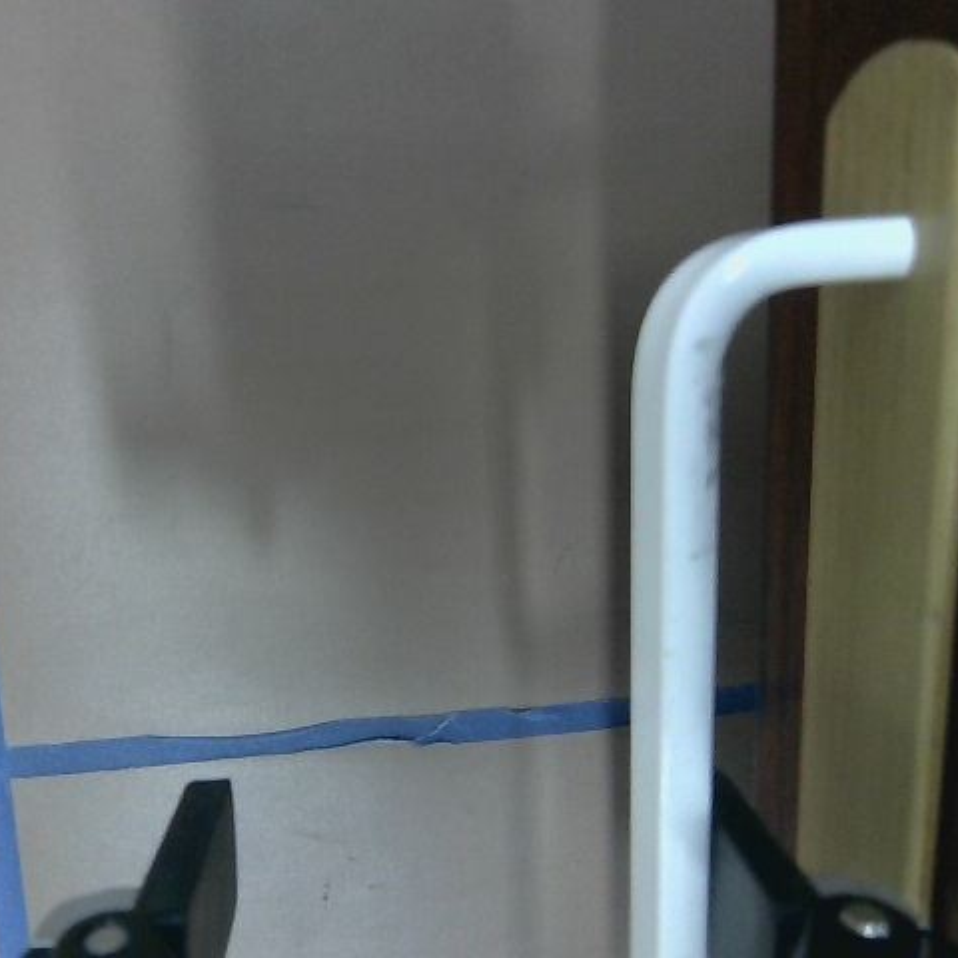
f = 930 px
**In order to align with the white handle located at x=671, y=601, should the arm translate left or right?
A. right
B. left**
A

